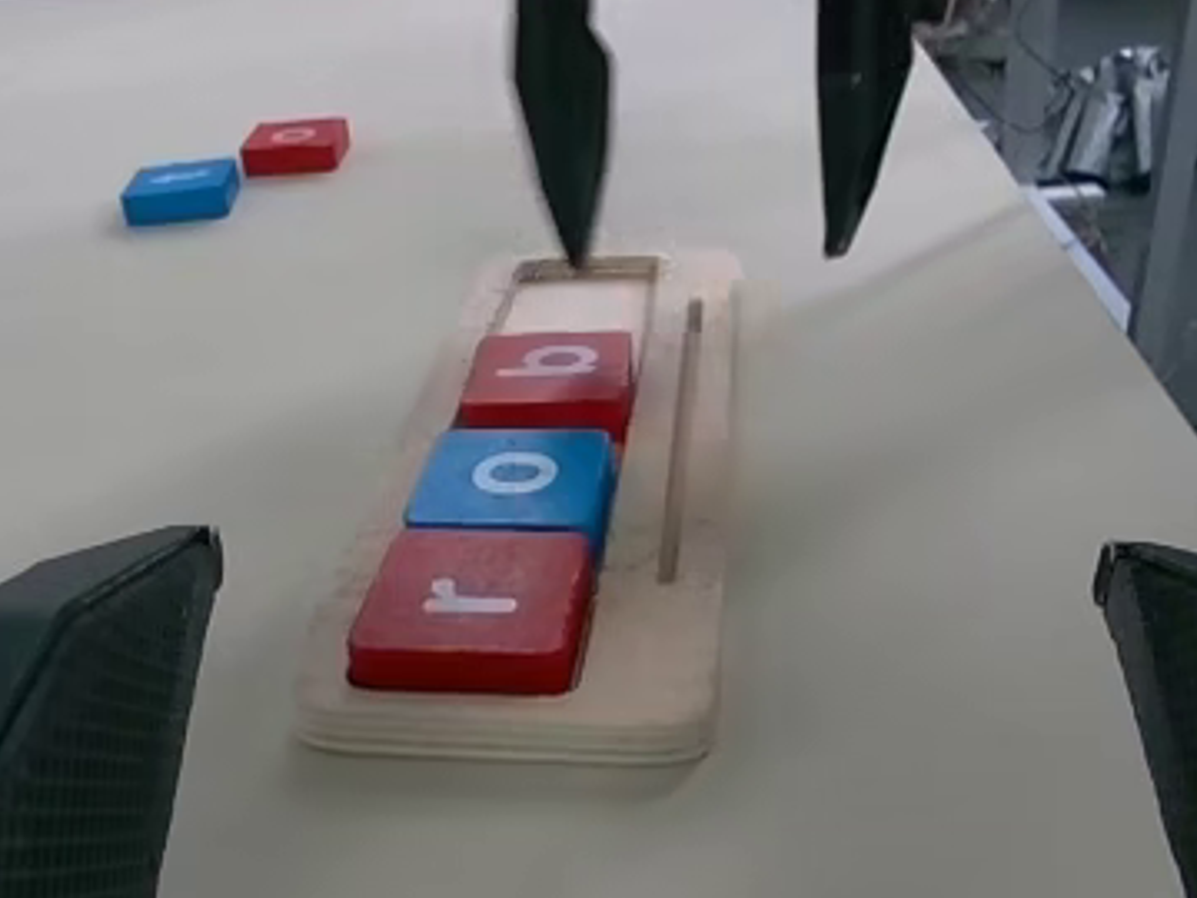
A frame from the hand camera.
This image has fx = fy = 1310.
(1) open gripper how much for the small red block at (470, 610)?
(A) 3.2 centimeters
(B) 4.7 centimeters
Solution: (A)
